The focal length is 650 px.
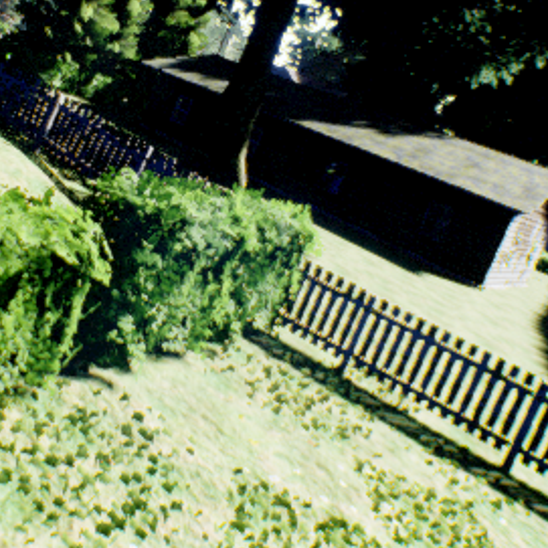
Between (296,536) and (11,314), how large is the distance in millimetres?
3262

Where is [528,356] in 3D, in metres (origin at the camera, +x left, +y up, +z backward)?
(-6.54, -1.87, -19.83)

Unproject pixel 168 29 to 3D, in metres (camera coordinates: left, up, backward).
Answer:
(7.96, 18.80, -46.66)

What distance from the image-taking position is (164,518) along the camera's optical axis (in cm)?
588

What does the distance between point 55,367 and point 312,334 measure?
5834 mm

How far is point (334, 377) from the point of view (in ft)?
36.5

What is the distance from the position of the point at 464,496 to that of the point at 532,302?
25.4 m

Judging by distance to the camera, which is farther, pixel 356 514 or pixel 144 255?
pixel 356 514

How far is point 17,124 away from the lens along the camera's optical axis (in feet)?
43.5

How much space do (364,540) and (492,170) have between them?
26.0 metres

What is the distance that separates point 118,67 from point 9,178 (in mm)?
35443

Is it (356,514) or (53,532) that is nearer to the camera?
(53,532)

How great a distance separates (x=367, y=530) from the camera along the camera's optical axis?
290 inches

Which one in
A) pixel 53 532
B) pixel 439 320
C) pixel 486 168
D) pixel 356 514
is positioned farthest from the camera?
pixel 486 168

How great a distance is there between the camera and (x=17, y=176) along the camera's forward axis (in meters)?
10.6

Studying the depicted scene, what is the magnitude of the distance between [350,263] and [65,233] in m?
16.9

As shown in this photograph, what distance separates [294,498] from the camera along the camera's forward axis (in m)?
7.21

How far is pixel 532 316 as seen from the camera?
92.5 feet

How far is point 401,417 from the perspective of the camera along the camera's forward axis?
35.6 ft

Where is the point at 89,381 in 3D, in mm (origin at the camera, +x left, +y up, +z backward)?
(2061, -1132, -7297)

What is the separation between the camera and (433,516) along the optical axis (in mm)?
8361

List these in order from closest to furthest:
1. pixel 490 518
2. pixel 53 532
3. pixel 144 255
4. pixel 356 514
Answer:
pixel 53 532, pixel 144 255, pixel 356 514, pixel 490 518
